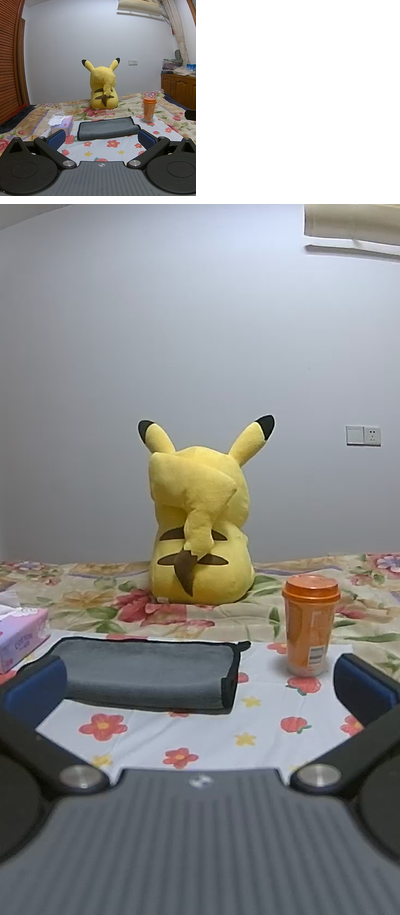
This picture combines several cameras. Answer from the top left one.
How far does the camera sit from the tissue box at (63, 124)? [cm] 52.4 cm
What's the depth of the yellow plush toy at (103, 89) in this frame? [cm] 86.8 cm
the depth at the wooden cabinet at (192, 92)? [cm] 113.0 cm
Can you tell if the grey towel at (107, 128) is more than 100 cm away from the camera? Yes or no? no
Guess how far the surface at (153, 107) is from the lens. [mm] 569 mm
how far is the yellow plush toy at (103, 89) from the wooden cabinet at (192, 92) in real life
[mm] 1262 mm
